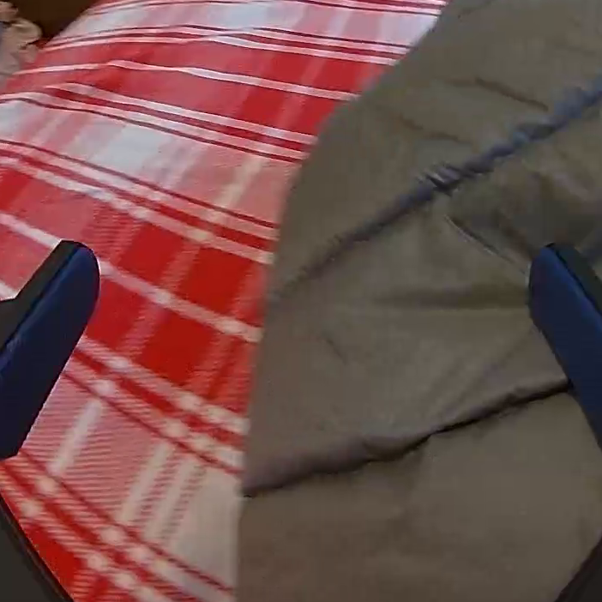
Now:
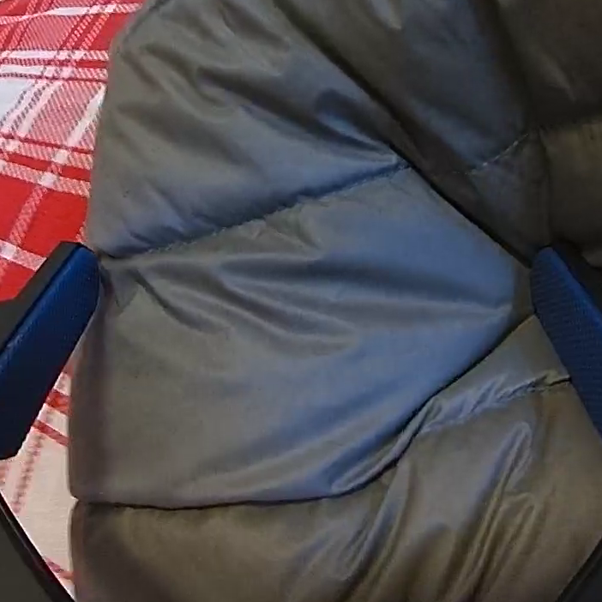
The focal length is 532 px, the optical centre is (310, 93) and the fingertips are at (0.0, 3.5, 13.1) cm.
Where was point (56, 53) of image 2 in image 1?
[196, 113]
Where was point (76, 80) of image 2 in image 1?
[223, 145]
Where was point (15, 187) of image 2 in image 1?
[164, 237]
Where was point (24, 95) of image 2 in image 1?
[164, 148]
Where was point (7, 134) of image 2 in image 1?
[149, 183]
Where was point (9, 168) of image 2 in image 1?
[156, 217]
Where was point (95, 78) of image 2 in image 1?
[245, 148]
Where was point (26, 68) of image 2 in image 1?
[162, 120]
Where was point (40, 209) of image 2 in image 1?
[197, 264]
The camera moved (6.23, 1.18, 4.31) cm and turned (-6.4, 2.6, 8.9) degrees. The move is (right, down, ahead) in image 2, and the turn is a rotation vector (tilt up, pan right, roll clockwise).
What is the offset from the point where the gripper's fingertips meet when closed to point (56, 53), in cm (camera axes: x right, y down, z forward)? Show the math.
In image 1: (196, 113)
Lens distortion: too large to triangulate
Depth ≈ 28.9 cm
Right of the camera ≈ -15.1 cm
Down from the camera ≈ -2.4 cm
Offset = (right, down, depth) − fingertips = (-15.1, -2.4, 28.9) − (0.0, 3.5, 13.1) = (-15.1, -5.9, 15.8) cm
Would closing now pinch that exact spot? no
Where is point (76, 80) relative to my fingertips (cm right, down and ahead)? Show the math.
In image 1: (223, 145)
Lens distortion: too large to triangulate
Depth ≈ 26.2 cm
Right of the camera ≈ -12.3 cm
Down from the camera ≈ -0.7 cm
Offset = (right, down, depth) − fingertips = (-12.3, -0.7, 26.2) − (0.0, 3.5, 13.1) = (-12.3, -4.2, 13.1) cm
Would closing now pinch that exact spot? no
